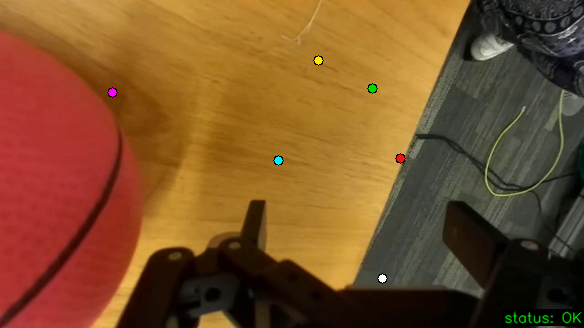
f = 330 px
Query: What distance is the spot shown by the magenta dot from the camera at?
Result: 161 millimetres
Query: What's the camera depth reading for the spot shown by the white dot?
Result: 1664 millimetres
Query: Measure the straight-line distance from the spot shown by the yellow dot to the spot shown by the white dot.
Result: 1652 millimetres
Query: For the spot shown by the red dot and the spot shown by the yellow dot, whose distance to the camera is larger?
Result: the spot shown by the red dot
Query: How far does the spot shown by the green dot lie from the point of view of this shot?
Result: 214 millimetres
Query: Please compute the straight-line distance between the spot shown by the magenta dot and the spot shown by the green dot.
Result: 148 millimetres
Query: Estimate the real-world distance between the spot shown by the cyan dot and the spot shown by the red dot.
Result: 93 millimetres
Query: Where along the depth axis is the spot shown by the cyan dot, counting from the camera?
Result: 205 millimetres
